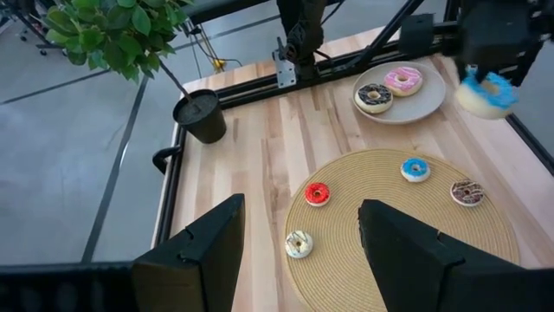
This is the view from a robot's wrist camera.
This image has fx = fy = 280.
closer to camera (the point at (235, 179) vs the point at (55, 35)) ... the point at (55, 35)
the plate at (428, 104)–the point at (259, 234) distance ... 0.457 m
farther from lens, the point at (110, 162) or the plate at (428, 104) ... the point at (110, 162)
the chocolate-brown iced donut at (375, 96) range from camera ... 0.634 m
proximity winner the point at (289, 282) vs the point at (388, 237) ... the point at (388, 237)
